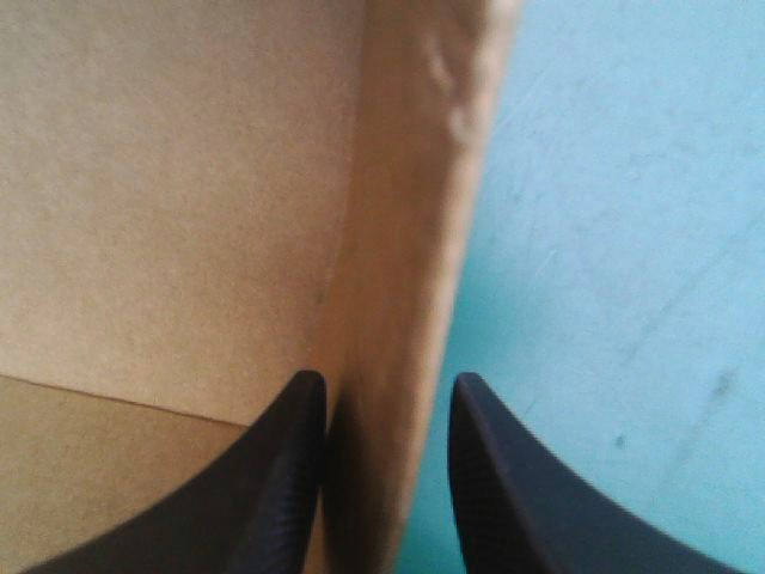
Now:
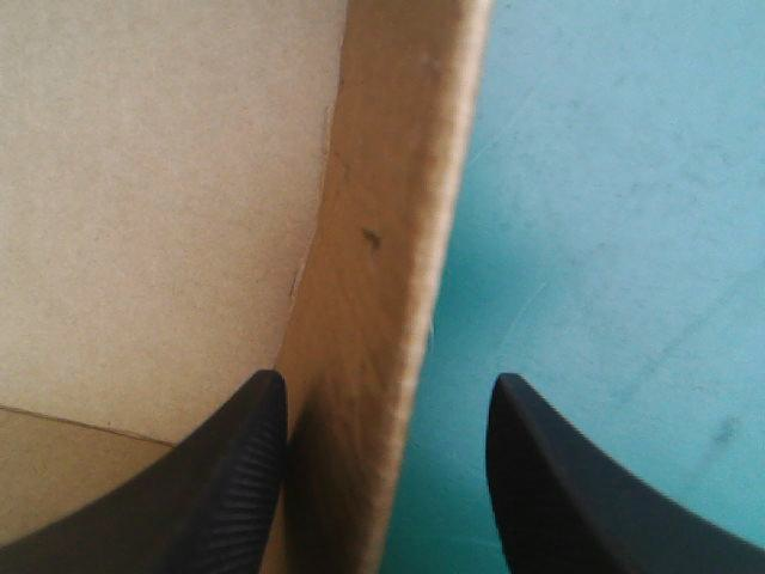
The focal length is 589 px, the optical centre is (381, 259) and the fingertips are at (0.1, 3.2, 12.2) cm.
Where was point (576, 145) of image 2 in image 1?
[580, 121]
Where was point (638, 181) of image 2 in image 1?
[635, 152]
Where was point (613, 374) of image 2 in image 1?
[618, 333]
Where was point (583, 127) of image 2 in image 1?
[586, 105]
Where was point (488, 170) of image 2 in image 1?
[502, 148]
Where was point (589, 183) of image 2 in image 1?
[592, 156]
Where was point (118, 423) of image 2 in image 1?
[163, 402]
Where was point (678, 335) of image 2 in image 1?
[676, 293]
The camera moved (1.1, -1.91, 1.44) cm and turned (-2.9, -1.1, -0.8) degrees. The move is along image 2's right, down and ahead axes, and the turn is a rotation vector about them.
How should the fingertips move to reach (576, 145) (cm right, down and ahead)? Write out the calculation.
Same point in image 1: (580, 121)
Lens distortion: small
Corrected for the turn = (580, 121) rotated by (2.9, 1.1, 0.8) degrees = (598, 91)
Parallax in y = 91 - 145 = -54 px
Pixels from centre = 91 - 259 = -168 px
Depth = (focal length * move down - pixels from centre * move ahead) / parallax = (589 * (-1.91) - (-168) * 1.44) / (-54) = (-1124.99 - (-241.92)) / (-54) = -883.07 / (-54) = 16.4 cm
Right of the camera = (x - centre x) * depth / focal length = (576 - 381) * 16.4 / 589 = 5.4 cm
Down from the camera = (y - centre y) * depth / focal length = (145 - 259) * 16.4 / 589 = -3.2 cm
From the fingertips = (right, down, depth) - fingertips = (5.4, -3.2, 16.4) - (0.1, 3.2, 12.2) = (5.3, -6.4, 4.2) cm
Would closing now pinch that exact spot? no
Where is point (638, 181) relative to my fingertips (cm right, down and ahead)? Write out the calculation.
Same point in image 1: (635, 152)
Lens distortion: small
Corrected for the turn = (635, 152) rotated by (2.9, 1.1, 0.8) degrees = (653, 124)
Parallax in y = 124 - 181 = -57 px
Pixels from centre = 124 - 259 = -135 px
Depth = (focal length * move down - pixels from centre * move ahead) / parallax = (589 * (-1.91) - (-135) * 1.44) / (-57) = (-1124.99 - (-194.4)) / (-57) = -930.59 / (-57) = 16.3 cm
Right of the camera = (x - centre x) * depth / focal length = (638 - 381) * 16.3 / 589 = 7.1 cm
Down from the camera = (y - centre y) * depth / focal length = (181 - 259) * 16.3 / 589 = -2.2 cm
From the fingertips = (right, down, depth) - fingertips = (7.1, -2.2, 16.3) - (0.1, 3.2, 12.2) = (7.0, -5.4, 4.1) cm
Would closing now pinch that exact spot? no
